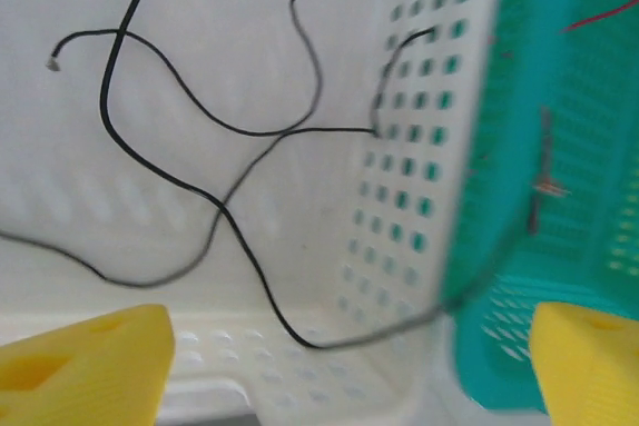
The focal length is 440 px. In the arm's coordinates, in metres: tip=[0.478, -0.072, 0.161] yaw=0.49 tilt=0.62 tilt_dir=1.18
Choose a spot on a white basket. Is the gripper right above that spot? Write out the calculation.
White basket: pixel (72, 192)
Where the gripper would land: (217, 218)
Offset right in the image ≈ -0.057 m
Offset up in the image ≈ 0.017 m
Image right, in the arm's axes = (cos(yaw), sin(yaw)) = (cos(0.49), sin(0.49)) = (0.882, 0.471)
Image up, in the arm's axes = (-sin(yaw), cos(yaw)) = (-0.471, 0.882)
Move = offset right · image right + offset up · image up = -0.057 · (0.882, 0.471) + 0.017 · (-0.471, 0.882) = (-0.058, -0.012) m
New position = tip + move = (0.478, -0.072) + (-0.058, -0.012) = (0.420, -0.084) m
Length of the move = √((-0.058)² + (-0.012)²) = 0.059 m
Lined up (within 0.02 m)? 0.059 ≥ 0.02, so no
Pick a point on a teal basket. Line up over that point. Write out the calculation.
Teal basket: pixel (622, 246)
Where the gripper would land: (217, 218)
Offset right in the image ≈ 0.301 m
Offset up in the image ≈ -0.050 m
Image right, in the arm's axes = (cos(yaw), sin(yaw)) = (cos(0.49), sin(0.49)) = (0.882, 0.471)
Image up, in the arm's axes = (-sin(yaw), cos(yaw)) = (-0.471, 0.882)
Move = offset right · image right + offset up · image up = 0.301 · (0.882, 0.471) + (-0.050) · (-0.471, 0.882) = (0.289, 0.098) m
New position = tip + move = (0.478, -0.072) + (0.289, 0.098) = (0.767, 0.026) m
Length of the move = √(0.289² + 0.098²) = 0.305 m
Lined up before moving (within 0.02 m)? 0.305 ≥ 0.02, so no
